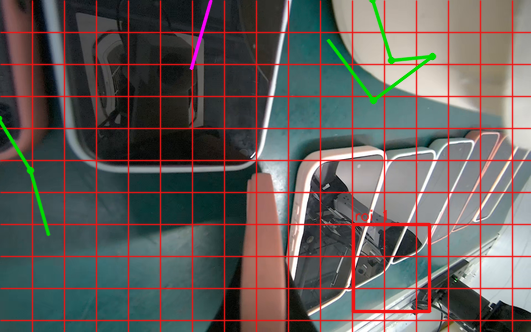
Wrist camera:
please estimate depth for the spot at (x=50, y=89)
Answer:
6.2 cm
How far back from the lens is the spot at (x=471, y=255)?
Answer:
44.9 cm
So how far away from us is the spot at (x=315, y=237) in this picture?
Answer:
14.3 cm
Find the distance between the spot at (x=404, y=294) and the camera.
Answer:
33.1 cm
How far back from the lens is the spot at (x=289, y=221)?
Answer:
13.6 cm
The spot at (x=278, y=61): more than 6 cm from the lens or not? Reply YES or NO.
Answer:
YES
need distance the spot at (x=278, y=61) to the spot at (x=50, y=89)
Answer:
8.4 cm
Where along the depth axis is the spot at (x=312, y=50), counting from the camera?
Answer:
9.6 cm
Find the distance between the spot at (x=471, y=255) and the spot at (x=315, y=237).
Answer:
57.8 cm
